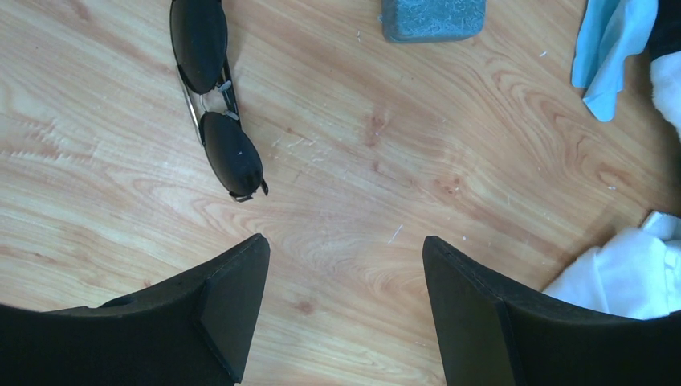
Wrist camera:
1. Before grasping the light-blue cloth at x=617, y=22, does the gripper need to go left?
no
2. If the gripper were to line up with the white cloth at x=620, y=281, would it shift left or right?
right
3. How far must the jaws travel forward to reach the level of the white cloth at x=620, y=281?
7.3 cm
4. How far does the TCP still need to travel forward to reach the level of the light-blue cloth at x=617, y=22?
20.6 cm
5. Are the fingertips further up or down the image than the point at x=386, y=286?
up
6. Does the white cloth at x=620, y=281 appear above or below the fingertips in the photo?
below
